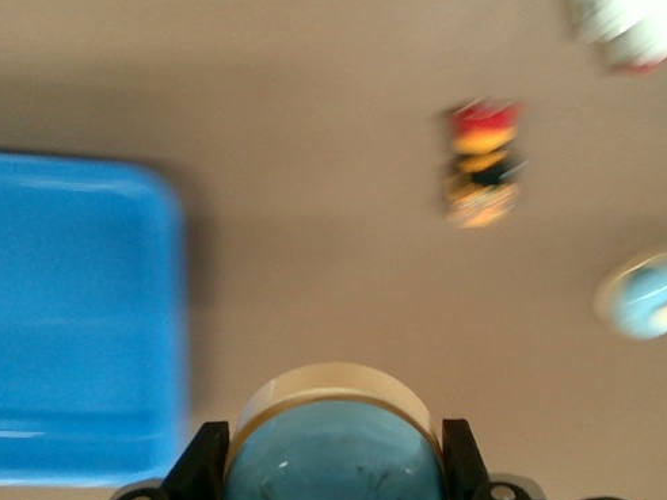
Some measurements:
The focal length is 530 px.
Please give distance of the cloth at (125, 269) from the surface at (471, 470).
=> Not in frame
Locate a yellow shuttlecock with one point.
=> Not in view
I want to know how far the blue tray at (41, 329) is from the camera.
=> 16.1 in
